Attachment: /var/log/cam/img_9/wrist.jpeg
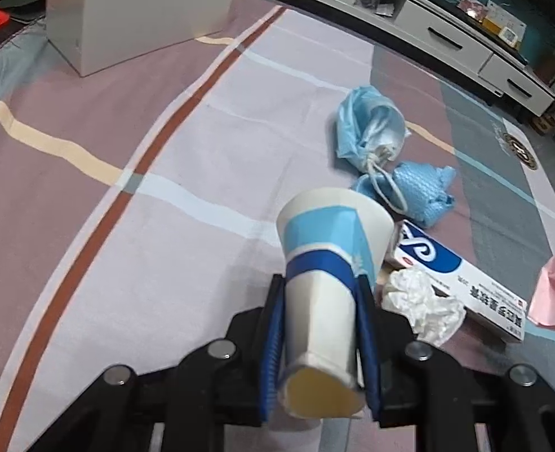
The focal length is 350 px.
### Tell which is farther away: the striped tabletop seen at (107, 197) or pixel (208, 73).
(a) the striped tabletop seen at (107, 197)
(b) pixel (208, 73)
b

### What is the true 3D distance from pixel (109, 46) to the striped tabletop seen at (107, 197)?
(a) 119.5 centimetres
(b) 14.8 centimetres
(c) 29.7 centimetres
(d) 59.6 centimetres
b

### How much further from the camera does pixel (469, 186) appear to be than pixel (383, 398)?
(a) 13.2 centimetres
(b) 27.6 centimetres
b

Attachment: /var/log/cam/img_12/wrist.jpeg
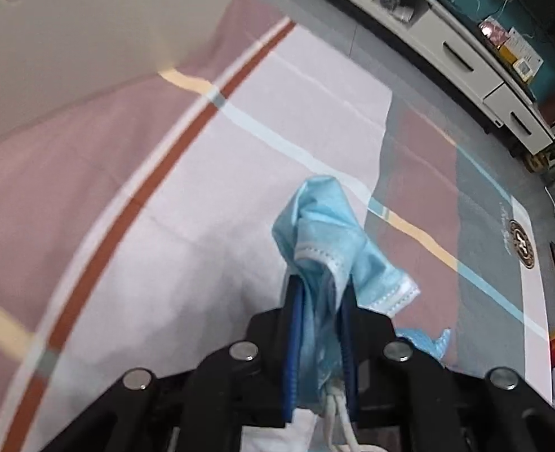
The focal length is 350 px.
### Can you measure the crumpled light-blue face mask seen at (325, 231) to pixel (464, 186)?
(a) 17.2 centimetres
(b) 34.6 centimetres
b

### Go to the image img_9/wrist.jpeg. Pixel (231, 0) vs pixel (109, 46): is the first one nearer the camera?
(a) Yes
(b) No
b

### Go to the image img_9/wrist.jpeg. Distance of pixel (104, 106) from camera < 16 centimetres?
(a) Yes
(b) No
b

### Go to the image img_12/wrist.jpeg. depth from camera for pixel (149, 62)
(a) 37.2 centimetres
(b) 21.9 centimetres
b

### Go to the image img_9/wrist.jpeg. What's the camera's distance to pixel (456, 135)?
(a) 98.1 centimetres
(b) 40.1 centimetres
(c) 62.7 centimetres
b

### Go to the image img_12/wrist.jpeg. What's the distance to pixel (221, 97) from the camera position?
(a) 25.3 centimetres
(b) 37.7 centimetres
a

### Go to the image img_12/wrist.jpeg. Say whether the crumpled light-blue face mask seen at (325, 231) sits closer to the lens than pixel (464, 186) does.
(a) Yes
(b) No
a

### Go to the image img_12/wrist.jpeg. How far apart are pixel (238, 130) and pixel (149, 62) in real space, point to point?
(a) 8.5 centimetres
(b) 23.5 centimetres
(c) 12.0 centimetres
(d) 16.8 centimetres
a

